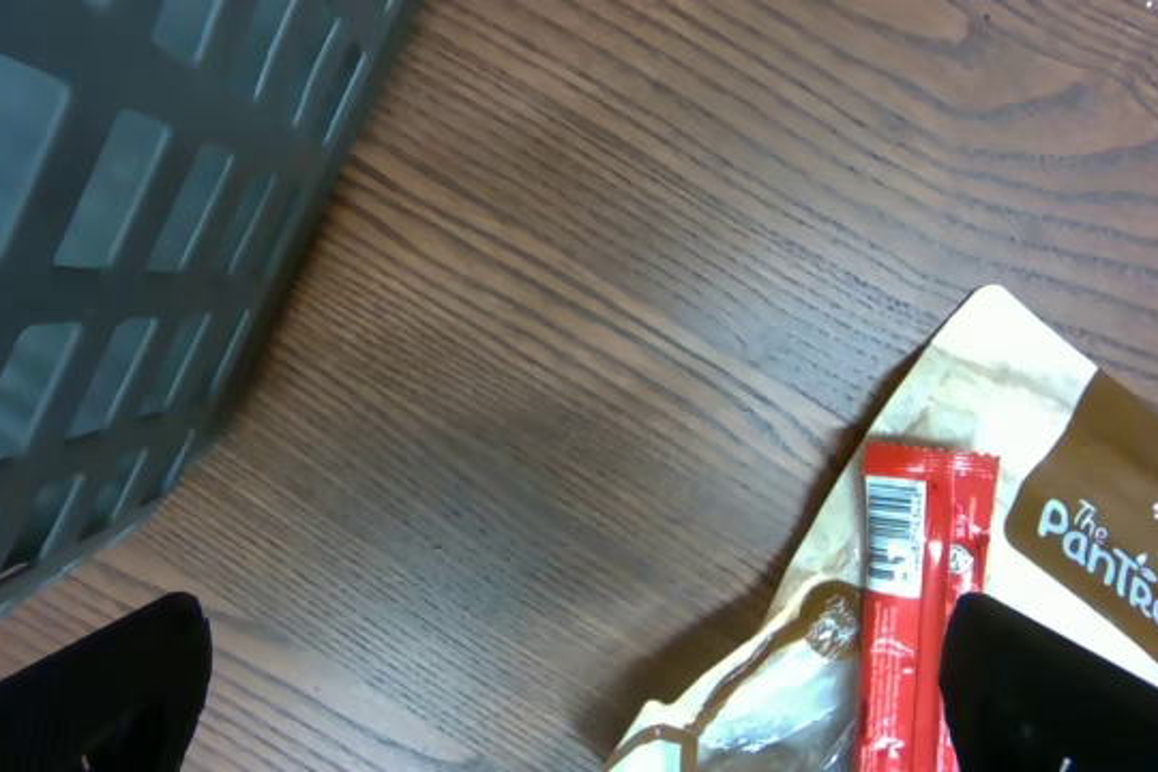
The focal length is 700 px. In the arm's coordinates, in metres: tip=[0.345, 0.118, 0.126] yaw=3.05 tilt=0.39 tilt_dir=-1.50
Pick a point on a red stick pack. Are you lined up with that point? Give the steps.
Red stick pack: at (931, 485)
Where the gripper would land: (590, 464)
Offset right in the picture ≈ 0.096 m
Offset up in the picture ≈ 0.000 m
Picture right, in the arm's axes = (cos(yaw), sin(yaw)) = (cos(3.05), sin(3.05)) = (-0.996, 0.091)
Picture up, in the arm's axes = (-sin(yaw), cos(yaw)) = (-0.091, -0.996)
Move = offset right × picture right + offset up × picture up = 0.096 × (-0.996, 0.091) + 0.000 × (-0.091, -0.996) = (-0.096, 0.009) m
Target = tip + move = (0.345, 0.118) + (-0.096, 0.009) = (0.249, 0.127) m
Distance to move = √((-0.096)² + 0.009²) = 0.096 m
Lined up (within 0.02 m)? 0.096 ≥ 0.02, so no
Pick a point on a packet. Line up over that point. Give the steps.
Packet: at (1116, 554)
Where the gripper would land: (590, 464)
Offset right in the picture ≈ 0.151 m
Offset up in the picture ≈ -0.020 m
Picture right, in the arm's axes = (cos(yaw), sin(yaw)) = (cos(3.05), sin(3.05)) = (-0.996, 0.091)
Picture up, in the arm's axes = (-sin(yaw), cos(yaw)) = (-0.091, -0.996)
Move = offset right × picture right + offset up × picture up = 0.151 × (-0.996, 0.091) + (-0.020) × (-0.091, -0.996) = (-0.149, 0.034) m
Target = tip + move = (0.345, 0.118) + (-0.149, 0.034) = (0.196, 0.152) m
Distance to move = √((-0.149)² + 0.034²) = 0.153 m
Lined up before moving (within 0.02 m)? 0.153 ≥ 0.02, so no
